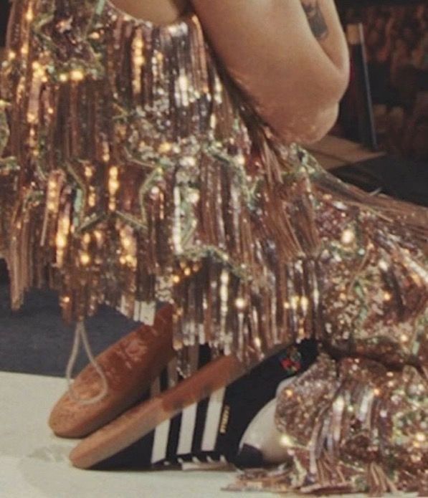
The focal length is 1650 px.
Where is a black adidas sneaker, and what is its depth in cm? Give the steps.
Position in the image: (217, 420)
Endpoints: (99, 469), (316, 353)
Apparent span = sqrt((316 - 99)**2 + (469 - 353)**2) = 246 px
True span ~ 24.7 cm
Depth = focal length * true span / apparent span = 1650 * 24.7 / 246 = 165.7 cm
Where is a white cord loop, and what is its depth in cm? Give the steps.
Position in the image: (93, 362)
Endpoints: (77, 322), (89, 404)
Apparent span = sqrt((89 - 77)**2 + (404 - 322)**2) = 83 px
True span ~ 8.7 cm
Depth = focal length * true span / apparent span = 1650 * 8.7 / 83 = 173.0 cm
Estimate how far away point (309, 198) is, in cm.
161.6
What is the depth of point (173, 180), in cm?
156.2
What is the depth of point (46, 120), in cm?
157.2
